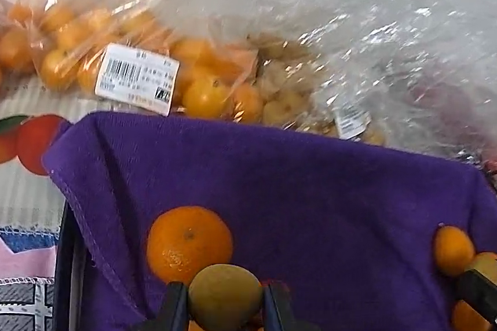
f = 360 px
Can I get the width of the greenish-yellow fruit at (225,299)? A rough figure will do.

1 inch

how far away is the greenish-yellow fruit at (225,299) from the camera in this shot
A rough figure will do.

4 inches

Estimate the camera's range to the purple towel at (318,195). A rough figure will do.

9 inches

How far away from the viewer does the big orange at (189,244) sit? A rough figure will do.

6 inches

